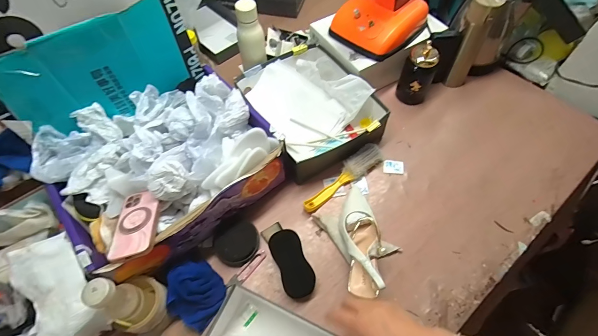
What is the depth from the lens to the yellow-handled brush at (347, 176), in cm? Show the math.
Opposite edges: (303, 206), (380, 149)
Physical size parallel to the image plane ≈ 21.7 cm
Apparent size = sqrt((380 - 303)^2 + (206 - 149)^2) = 96 px
Focal length ≈ 320 px
Depth = focal length * physical size / apparent size = 320 * 21.7 / 96 = 72.3 cm
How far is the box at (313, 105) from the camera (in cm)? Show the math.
Opposite edges: (286, 53), (348, 156)
Physical size parallel to the image plane ≈ 30.0 cm
Apparent size = sqrt((348 - 286)^2 + (156 - 53)^2) = 120 px
Depth = focal length * physical size / apparent size = 320 * 30.0 / 120 = 80.0 cm
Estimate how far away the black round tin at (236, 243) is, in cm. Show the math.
Opposite edges: (220, 260), (255, 226)
Physical size parallel to the image plane ≈ 10.0 cm
Apparent size = sqrt((255 - 220)^2 + (260 - 226)^2) = 49 px
Depth = focal length * physical size / apparent size = 320 * 10.0 / 49 = 65.3 cm
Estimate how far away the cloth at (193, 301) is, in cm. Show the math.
Opposite edges: (199, 261), (199, 333)
Physical size parallel to the image plane ≈ 13.5 cm
Apparent size = 333 - 261 = 72 px
Depth = focal length * physical size / apparent size = 320 * 13.5 / 72 = 60.0 cm
